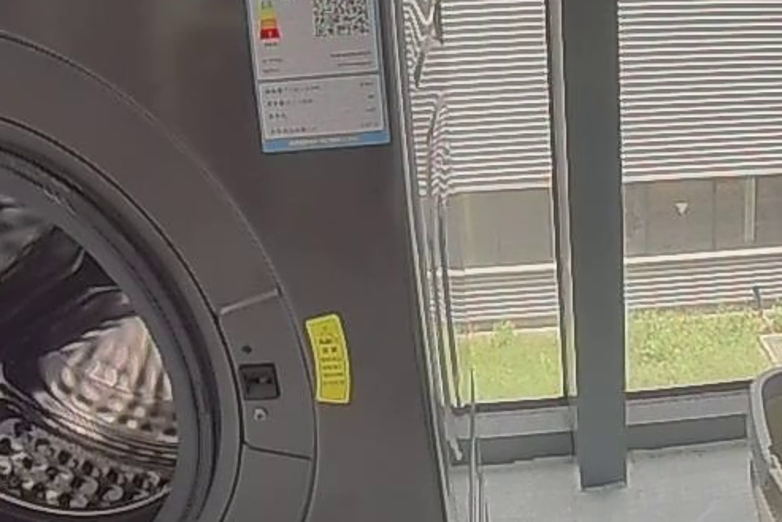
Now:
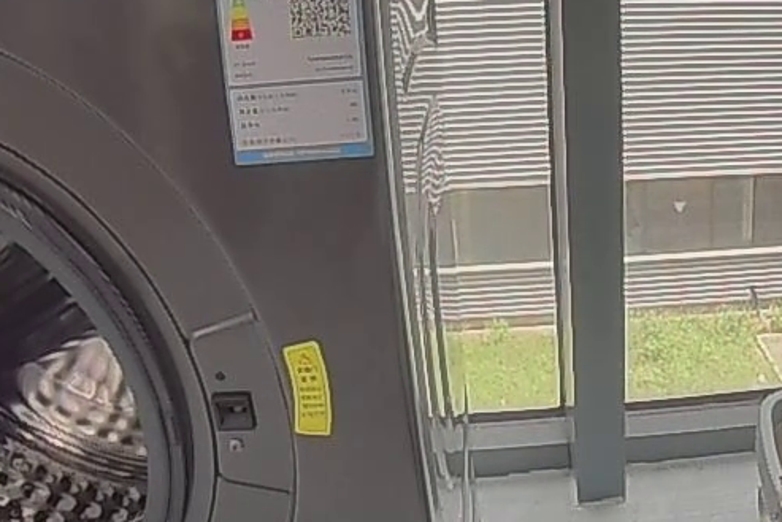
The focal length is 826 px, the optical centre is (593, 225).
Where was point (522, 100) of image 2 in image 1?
[525, 97]
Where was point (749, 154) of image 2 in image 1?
[749, 147]
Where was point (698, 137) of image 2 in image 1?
[700, 135]
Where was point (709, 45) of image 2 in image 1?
[711, 43]
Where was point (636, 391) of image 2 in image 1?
[638, 383]
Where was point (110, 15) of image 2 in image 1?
[145, 16]
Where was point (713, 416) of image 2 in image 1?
[711, 404]
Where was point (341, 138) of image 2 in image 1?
[361, 127]
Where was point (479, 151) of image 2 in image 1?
[484, 147]
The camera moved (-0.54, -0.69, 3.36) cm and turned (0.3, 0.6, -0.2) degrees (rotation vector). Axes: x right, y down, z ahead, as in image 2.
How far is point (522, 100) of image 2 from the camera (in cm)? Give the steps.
In image 1: (525, 97)
Lens distortion: small
With the camera's turn undone = (525, 97) rotated by (-0.3, -0.6, 0.2) degrees = (517, 101)
Shift in x = 517 − 522 = -5 px, too small to triangulate
Depth by eye ≈ 100.4 cm
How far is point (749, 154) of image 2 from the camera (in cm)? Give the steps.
In image 1: (749, 147)
Lens distortion: small
With the camera's turn undone = (749, 147) rotated by (-0.3, -0.6, 0.2) degrees = (740, 152)
Shift in x = 740 − 749 = -9 px, too small to triangulate
Depth by eye ≈ 111.9 cm
